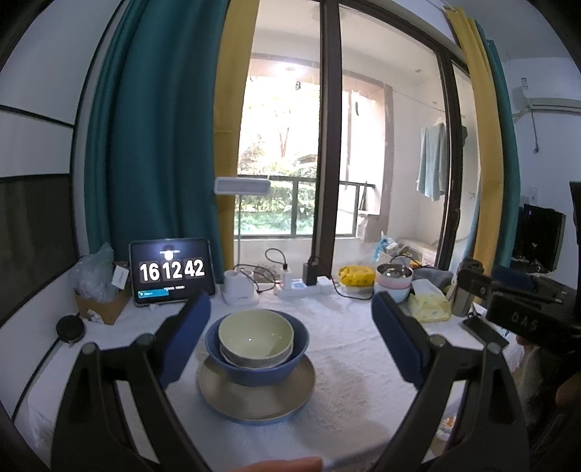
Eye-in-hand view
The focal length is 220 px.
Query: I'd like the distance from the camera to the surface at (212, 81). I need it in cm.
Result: Estimated at 46.4 cm.
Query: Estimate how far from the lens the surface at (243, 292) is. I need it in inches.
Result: Roughly 24.9 in from the viewpoint.
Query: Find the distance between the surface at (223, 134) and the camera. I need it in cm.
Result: Depth: 56.3 cm.
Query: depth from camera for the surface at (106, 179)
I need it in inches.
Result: The surface at (106, 179) sits about 19.3 in away.
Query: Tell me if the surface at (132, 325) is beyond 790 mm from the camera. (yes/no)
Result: No.
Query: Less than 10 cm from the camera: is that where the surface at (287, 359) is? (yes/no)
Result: No.
